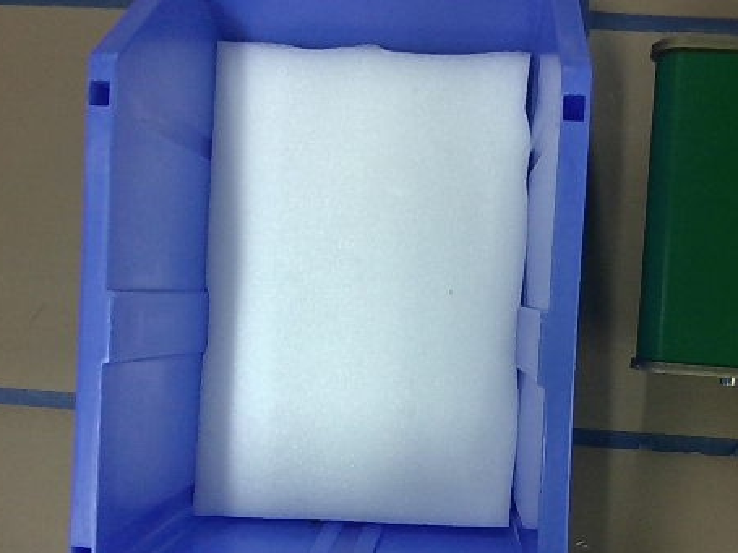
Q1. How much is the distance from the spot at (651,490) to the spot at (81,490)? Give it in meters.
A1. 0.290 m

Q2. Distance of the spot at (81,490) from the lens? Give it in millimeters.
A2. The spot at (81,490) sits about 305 mm away.

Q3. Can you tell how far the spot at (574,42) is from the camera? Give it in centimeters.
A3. Roughly 30.0 cm from the viewpoint.

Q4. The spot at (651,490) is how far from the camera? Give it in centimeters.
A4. 40.3 cm or so.

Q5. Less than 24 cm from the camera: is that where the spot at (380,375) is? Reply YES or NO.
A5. NO

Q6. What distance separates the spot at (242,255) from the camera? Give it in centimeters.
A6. Roughly 40.2 cm from the viewpoint.

